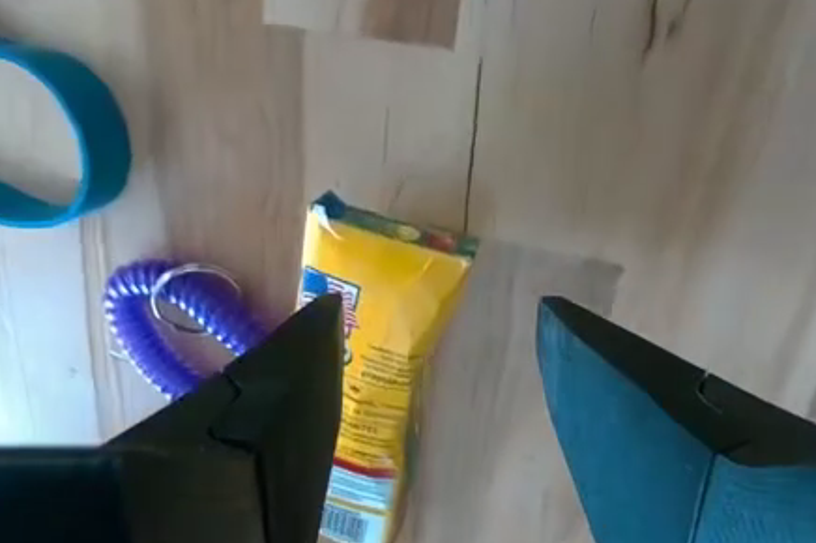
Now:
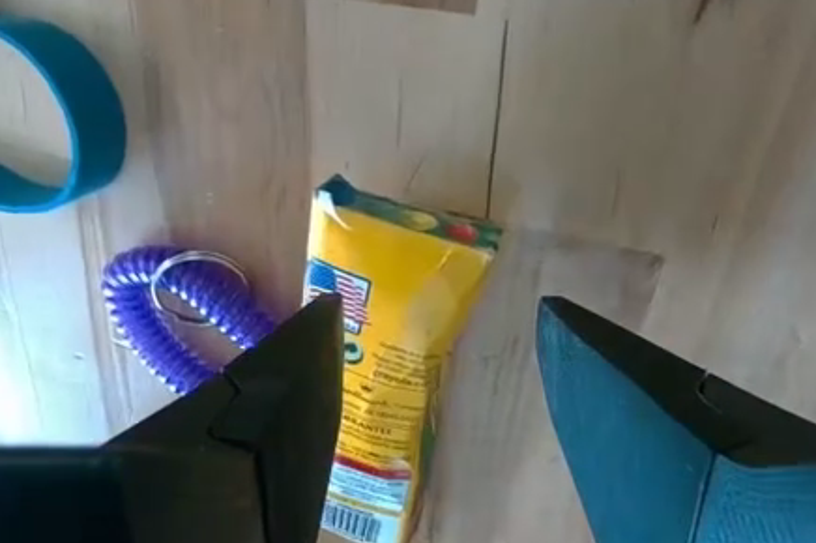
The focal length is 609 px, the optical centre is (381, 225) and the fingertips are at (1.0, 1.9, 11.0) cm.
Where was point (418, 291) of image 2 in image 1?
[403, 296]
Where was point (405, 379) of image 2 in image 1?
[391, 379]
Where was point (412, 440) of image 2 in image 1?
[397, 439]
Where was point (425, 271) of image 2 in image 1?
[409, 278]
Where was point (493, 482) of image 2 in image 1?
[473, 481]
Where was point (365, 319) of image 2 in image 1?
[354, 322]
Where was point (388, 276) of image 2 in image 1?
[376, 282]
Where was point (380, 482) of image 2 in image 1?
[367, 480]
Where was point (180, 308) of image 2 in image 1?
[178, 318]
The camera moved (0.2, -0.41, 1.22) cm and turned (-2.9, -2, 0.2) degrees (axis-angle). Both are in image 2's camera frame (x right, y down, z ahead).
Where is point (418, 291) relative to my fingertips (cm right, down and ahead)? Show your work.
Match in image 1: (403, 296)
Lens distortion: small
With the camera's turn undone = (403, 296) rotated by (2.9, 2, -0.2) degrees = (424, 265)
Shift in y = 265 - 291 = -26 px
Pixels from centre = 265 - 225 = 40 px
Depth = (focal length * move down - pixels from centre * move ahead) / shift = (609 * (-0.41) - 40 * 1.22) / (-26) = (-249.69 - 48.8) / (-26) = -298.49 / (-26) = 11.5 cm
Right of the camera = (x - centre x) * depth / focal length = (418 - 381) * 11.5 / 609 = 0.7 cm
Down from the camera = (y - centre y) * depth / focal length = (291 - 225) * 11.5 / 609 = 1.2 cm
From the fingertips = (right, down, depth) - fingertips = (0.7, 1.2, 11.5) - (1.0, 1.9, 11.0) = (-0.3, -0.7, 0.5) cm
Between the fingers? maybe
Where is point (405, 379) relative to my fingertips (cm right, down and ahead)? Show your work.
Match in image 1: (391, 379)
Lens distortion: small
With the camera's turn undone = (391, 379) rotated by (2.9, 2, -0.2) degrees = (413, 347)
Shift in y = 347 - 379 = -32 px
Pixels from centre = 347 - 225 = 122 px
Depth = (focal length * move down - pixels from centre * move ahead) / shift = (609 * (-0.41) - 122 * 1.22) / (-32) = (-249.69 - 148.84) / (-32) = -398.53 / (-32) = 12.5 cm
Right of the camera = (x - centre x) * depth / focal length = (405 - 381) * 12.5 / 609 = 0.5 cm
Down from the camera = (y - centre y) * depth / focal length = (379 - 225) * 12.5 / 609 = 3.2 cm
From the fingertips = (right, down, depth) - fingertips = (0.5, 3.2, 12.5) - (1.0, 1.9, 11.0) = (-0.5, 1.3, 1.5) cm
Between the fingers? maybe
